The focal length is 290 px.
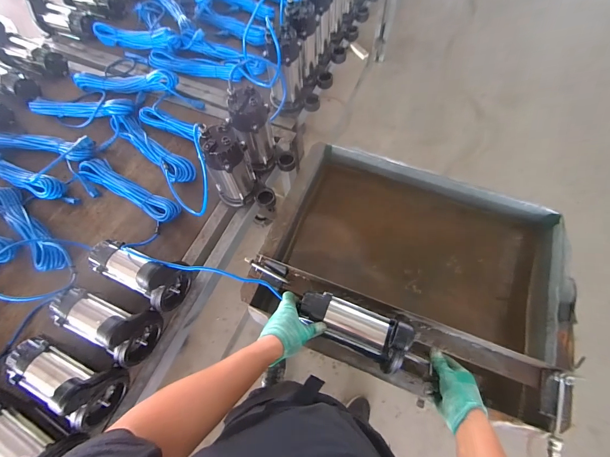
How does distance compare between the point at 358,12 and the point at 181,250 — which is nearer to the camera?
the point at 181,250

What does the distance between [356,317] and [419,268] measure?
397 mm

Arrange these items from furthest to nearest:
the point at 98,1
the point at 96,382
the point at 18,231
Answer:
1. the point at 98,1
2. the point at 18,231
3. the point at 96,382

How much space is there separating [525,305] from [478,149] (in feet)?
3.349

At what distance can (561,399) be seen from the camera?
595 mm

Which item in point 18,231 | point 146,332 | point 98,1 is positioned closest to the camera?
point 146,332

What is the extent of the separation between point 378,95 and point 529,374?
1.909 metres

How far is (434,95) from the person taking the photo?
2003 millimetres

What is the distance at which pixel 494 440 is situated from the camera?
45.4 cm

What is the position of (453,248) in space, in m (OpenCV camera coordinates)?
(0.479, 0.065, 0.948)

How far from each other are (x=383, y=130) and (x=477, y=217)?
109.8cm

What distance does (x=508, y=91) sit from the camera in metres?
1.870

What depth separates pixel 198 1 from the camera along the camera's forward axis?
3.802 ft

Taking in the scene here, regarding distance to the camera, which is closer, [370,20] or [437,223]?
[437,223]

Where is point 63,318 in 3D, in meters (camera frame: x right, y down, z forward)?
(-0.529, 0.198, 0.644)

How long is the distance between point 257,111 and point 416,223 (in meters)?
0.577

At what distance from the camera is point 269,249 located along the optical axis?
0.783 meters

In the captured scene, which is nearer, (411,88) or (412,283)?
(412,283)

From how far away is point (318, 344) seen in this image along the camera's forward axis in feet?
2.231

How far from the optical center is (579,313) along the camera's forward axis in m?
1.598

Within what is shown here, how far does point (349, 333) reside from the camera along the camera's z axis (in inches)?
24.17

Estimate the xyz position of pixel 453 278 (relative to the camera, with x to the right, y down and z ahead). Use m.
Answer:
(0.474, 0.159, 0.939)

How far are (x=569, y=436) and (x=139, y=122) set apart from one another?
84.95 inches
